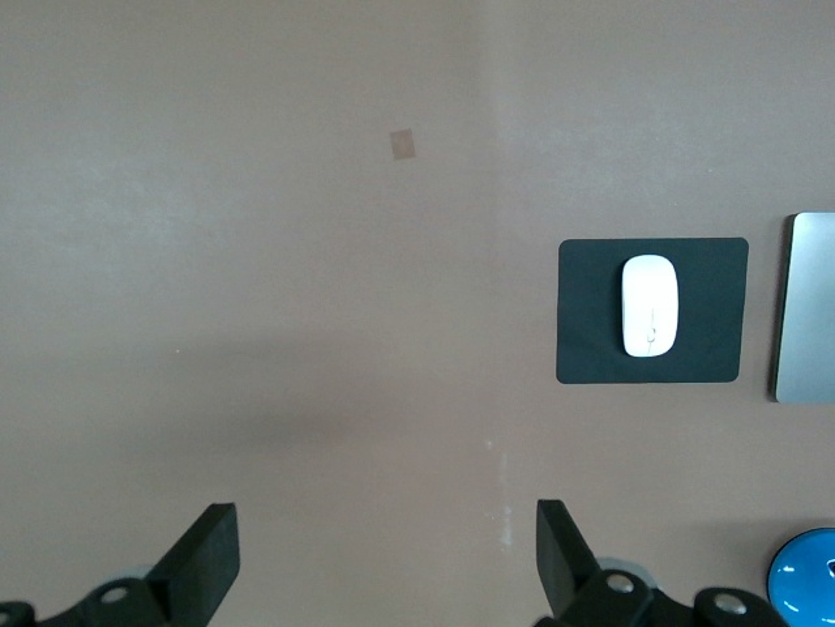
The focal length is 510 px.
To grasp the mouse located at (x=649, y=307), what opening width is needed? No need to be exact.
6 cm or so.
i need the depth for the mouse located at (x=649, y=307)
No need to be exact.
Approximately 54 cm.
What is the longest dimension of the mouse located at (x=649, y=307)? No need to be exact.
Looks like 11 cm.
